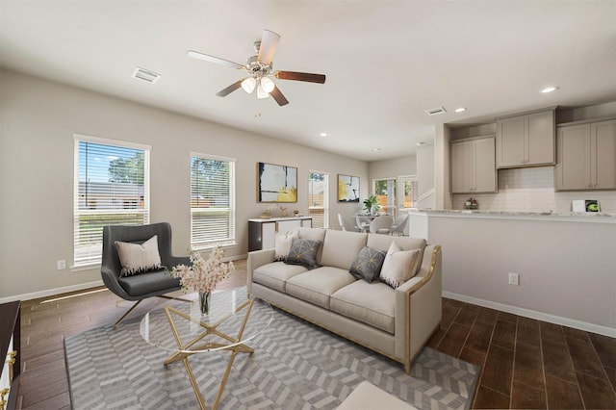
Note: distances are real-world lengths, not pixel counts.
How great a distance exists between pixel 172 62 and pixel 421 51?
263 centimetres

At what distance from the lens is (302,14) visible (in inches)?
82.0

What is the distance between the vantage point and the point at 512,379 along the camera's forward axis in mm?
1786

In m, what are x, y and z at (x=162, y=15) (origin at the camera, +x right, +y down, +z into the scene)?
(-1.21, -1.57, 2.12)

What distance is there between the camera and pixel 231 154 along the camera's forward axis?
526 cm

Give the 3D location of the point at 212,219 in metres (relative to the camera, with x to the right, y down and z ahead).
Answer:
(-1.90, 0.30, 5.06)

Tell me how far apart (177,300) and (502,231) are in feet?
12.6

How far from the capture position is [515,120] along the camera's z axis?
4367 millimetres

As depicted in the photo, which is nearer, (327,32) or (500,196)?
(327,32)

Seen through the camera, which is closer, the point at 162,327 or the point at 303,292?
the point at 162,327

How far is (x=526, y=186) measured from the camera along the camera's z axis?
4609 millimetres

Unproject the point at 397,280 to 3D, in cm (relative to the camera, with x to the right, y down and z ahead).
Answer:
(78, 65, 221)

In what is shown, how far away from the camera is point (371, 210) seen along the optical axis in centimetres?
873

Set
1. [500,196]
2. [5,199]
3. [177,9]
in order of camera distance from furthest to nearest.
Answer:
[500,196], [5,199], [177,9]

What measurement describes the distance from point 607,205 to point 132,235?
22.4 ft

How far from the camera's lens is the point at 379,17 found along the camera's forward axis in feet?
6.95

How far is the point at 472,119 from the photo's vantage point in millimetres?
4648

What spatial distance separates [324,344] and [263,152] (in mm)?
4514

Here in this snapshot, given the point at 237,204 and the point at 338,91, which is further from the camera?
the point at 237,204

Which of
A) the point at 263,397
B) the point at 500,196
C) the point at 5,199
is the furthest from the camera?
the point at 500,196

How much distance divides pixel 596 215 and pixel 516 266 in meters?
0.82

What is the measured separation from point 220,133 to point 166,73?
2012 mm

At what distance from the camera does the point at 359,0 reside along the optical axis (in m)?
1.94
